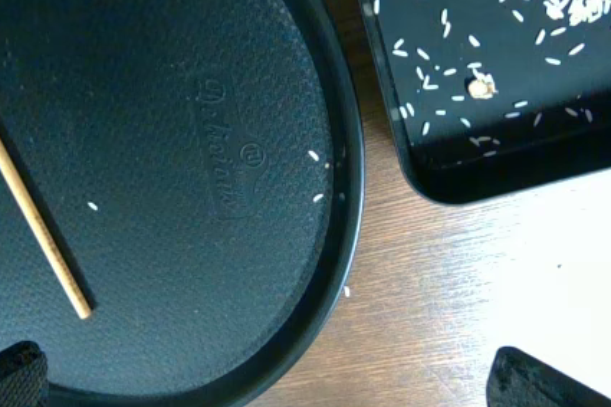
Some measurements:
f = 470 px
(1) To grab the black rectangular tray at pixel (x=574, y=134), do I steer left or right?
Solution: right
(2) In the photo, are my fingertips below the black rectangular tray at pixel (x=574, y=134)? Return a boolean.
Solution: true
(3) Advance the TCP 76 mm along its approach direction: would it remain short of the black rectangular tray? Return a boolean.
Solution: true
